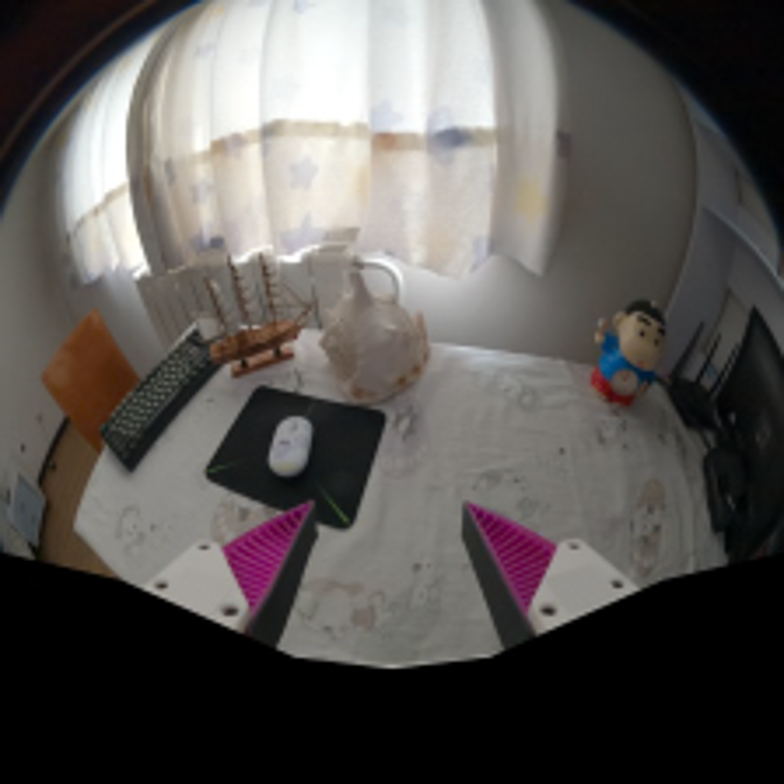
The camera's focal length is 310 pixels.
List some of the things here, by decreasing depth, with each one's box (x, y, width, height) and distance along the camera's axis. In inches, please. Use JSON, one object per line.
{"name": "white radiator", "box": [136, 262, 204, 84], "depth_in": 31.8}
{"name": "wooden model ship", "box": [203, 252, 112, 126], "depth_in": 19.9}
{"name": "black keyboard", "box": [102, 329, 118, 143], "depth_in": 18.7}
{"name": "superhero figurine", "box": [592, 301, 73, 105], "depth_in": 18.3}
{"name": "white ceramic jug", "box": [322, 259, 108, 143], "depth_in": 18.1}
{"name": "black mouse pad", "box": [206, 388, 179, 140], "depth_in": 16.6}
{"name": "white computer mouse", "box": [270, 416, 42, 60], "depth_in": 16.6}

